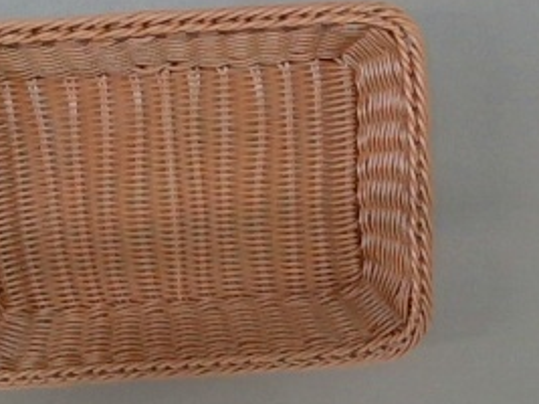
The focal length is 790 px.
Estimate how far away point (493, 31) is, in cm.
56.0
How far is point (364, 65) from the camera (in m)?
0.55
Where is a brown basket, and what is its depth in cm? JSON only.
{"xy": [150, 192], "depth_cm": 57.1}
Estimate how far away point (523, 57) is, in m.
0.56
